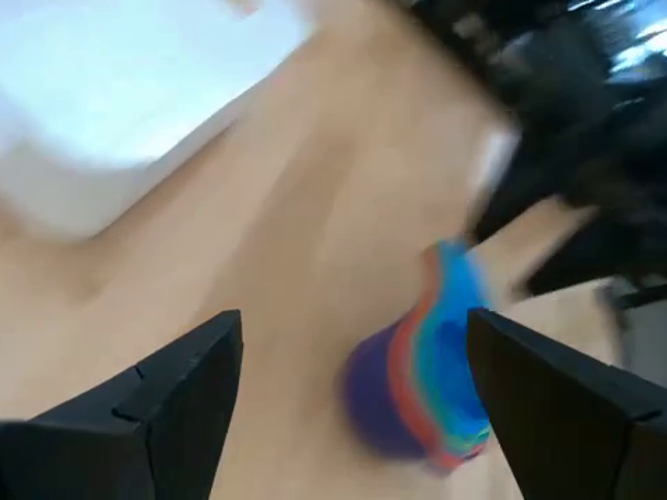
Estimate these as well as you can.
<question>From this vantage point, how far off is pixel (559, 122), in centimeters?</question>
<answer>21</answer>
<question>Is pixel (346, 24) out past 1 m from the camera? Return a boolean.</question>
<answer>false</answer>
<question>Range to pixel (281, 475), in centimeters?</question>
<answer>24</answer>
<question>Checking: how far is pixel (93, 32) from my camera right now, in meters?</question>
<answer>0.29</answer>
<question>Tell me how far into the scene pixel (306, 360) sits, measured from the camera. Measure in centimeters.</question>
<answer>28</answer>
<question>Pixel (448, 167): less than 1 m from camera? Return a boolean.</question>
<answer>true</answer>
